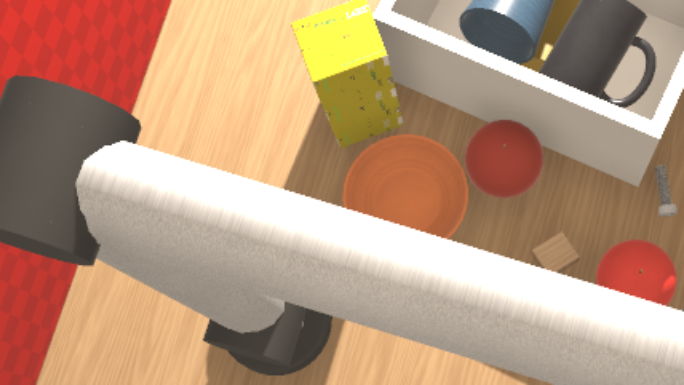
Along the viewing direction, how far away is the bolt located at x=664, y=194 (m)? Approx. 1.23 m
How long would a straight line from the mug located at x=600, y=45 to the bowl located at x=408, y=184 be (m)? Approx. 0.26 m
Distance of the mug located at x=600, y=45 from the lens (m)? Approx. 1.15 m
